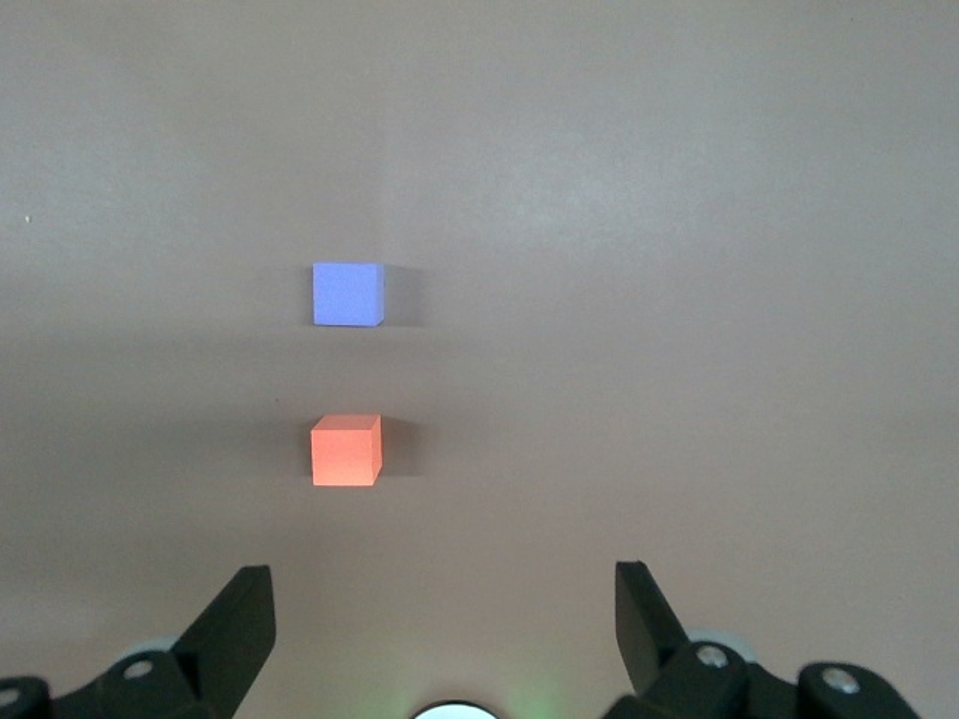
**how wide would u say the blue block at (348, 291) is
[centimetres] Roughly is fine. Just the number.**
7

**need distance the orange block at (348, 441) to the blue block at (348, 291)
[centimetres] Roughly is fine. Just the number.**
15

